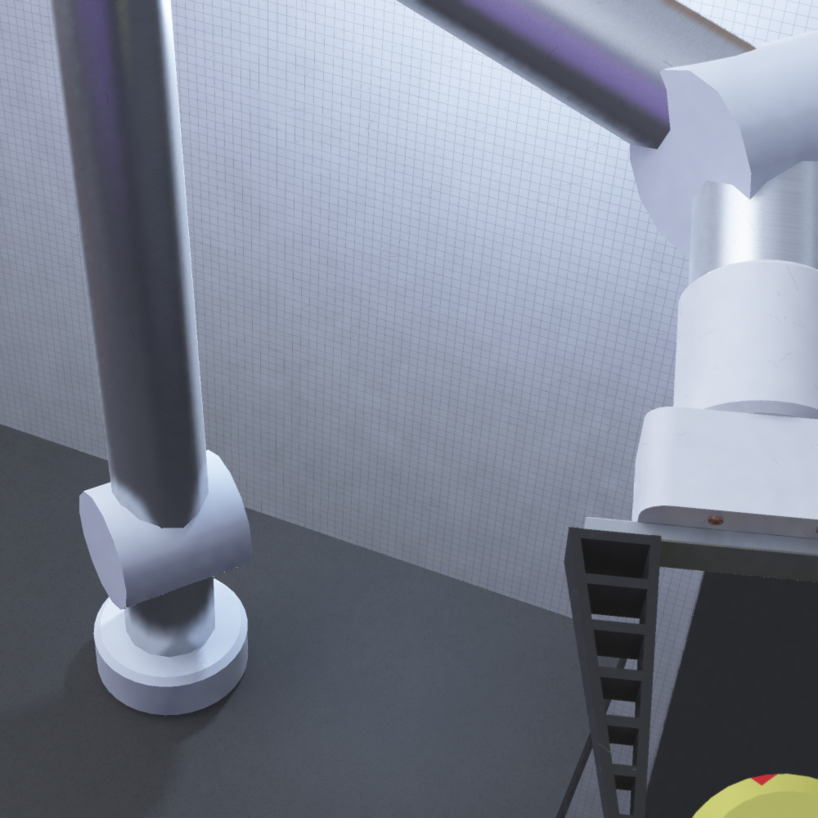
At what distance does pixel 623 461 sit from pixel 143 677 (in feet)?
1.90

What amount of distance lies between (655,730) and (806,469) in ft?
3.74

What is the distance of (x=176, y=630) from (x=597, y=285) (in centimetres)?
51.0

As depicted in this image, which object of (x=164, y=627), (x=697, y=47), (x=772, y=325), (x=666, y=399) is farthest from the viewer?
(x=666, y=399)

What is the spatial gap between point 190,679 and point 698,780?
1068 mm

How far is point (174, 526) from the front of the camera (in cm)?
89.3

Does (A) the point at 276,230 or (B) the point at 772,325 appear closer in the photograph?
(B) the point at 772,325

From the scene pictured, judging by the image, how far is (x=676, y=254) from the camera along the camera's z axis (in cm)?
125.1

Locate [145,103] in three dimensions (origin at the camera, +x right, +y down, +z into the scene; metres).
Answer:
(-0.122, -0.141, 0.739)

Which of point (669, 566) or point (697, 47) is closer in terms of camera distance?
point (669, 566)

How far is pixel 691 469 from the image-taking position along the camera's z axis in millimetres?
513

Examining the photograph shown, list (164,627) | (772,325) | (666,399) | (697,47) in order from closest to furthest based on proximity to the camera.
(772,325), (697,47), (164,627), (666,399)

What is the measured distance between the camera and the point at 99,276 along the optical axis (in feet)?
2.62

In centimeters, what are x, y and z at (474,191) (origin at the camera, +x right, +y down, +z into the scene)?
(5.3, -17.4, 128.9)

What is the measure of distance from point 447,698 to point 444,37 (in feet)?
1.67

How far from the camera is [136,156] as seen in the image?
0.75 m

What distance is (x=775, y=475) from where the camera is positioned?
51.1 cm

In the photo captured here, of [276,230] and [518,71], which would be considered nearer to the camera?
[518,71]

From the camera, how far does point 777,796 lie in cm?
41.6

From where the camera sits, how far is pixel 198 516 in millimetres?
900

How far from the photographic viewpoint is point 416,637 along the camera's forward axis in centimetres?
102.9

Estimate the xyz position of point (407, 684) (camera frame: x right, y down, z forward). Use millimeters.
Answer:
(-1, 172, 1001)

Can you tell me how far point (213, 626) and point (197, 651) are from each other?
20 mm
